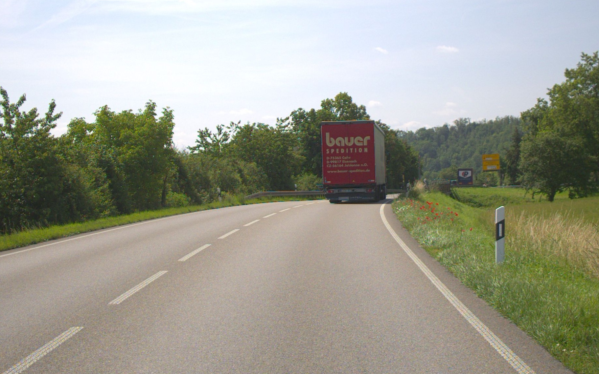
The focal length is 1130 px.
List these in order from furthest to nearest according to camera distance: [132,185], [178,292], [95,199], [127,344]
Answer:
[132,185] → [95,199] → [178,292] → [127,344]

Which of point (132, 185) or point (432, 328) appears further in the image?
point (132, 185)

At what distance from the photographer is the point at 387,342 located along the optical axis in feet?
32.4

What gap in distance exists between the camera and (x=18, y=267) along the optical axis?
17954 mm

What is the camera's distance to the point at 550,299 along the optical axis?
38.0 ft

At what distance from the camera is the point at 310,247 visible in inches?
849

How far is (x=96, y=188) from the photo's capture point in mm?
41676

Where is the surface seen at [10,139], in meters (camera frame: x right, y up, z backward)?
(-9.35, 1.51, -36.37)

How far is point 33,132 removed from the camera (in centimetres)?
3849

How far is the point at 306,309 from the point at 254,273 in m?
4.13

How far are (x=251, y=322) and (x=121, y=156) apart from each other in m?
37.1

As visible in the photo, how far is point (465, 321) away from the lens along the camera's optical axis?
1131cm

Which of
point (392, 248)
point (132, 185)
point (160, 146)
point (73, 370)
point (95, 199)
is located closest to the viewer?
point (73, 370)

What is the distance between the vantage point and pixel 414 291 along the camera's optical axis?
14.1 metres

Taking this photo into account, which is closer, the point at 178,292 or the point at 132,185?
the point at 178,292

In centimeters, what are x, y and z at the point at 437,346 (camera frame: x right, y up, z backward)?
(118, -136, -968)

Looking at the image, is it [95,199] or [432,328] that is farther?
[95,199]

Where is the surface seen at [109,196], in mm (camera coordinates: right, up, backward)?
(-7291, -345, -43301)

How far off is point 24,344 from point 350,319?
3269 millimetres

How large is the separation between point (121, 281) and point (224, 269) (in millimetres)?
2306

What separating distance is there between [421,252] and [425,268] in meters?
3.01

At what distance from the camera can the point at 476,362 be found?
882 cm

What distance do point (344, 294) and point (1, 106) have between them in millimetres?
26892
